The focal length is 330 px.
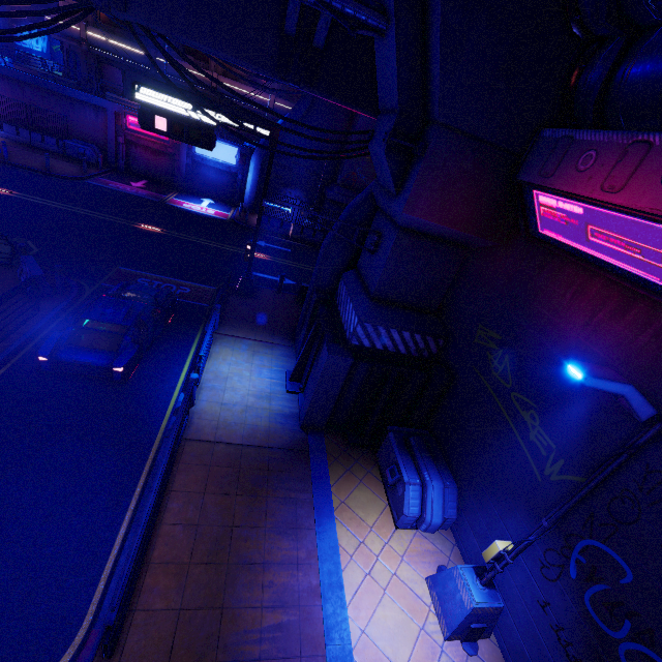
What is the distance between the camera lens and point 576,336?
634 centimetres

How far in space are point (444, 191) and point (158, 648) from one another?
384 inches

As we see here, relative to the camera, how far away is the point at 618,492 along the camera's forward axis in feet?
17.1

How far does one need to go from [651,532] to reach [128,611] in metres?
8.13

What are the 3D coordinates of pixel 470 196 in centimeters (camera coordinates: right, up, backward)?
(308, 299, -733)

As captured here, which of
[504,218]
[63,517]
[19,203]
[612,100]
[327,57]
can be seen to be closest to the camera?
[612,100]

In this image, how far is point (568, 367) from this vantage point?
380 centimetres

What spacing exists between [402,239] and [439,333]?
9.49ft

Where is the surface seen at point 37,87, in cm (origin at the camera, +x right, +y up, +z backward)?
(-2144, 1781, -2420)

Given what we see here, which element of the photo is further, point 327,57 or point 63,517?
point 327,57

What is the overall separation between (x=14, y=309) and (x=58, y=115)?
82.5ft

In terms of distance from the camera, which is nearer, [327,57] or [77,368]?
[77,368]

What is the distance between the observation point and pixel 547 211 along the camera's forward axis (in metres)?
6.79

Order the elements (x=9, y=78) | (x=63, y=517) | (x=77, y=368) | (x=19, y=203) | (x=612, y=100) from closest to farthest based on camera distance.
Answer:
1. (x=612, y=100)
2. (x=63, y=517)
3. (x=77, y=368)
4. (x=19, y=203)
5. (x=9, y=78)

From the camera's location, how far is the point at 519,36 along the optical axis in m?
5.92

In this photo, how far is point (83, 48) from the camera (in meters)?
27.0

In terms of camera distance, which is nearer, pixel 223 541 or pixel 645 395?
pixel 645 395

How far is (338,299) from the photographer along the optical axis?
10930 millimetres

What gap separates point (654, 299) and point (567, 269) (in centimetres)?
175

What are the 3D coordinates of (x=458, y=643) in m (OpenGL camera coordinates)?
(2.50, -6.11, -6.47)

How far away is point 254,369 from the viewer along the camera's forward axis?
37.6 feet

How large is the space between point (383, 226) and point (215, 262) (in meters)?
12.2

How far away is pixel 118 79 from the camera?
29.2m
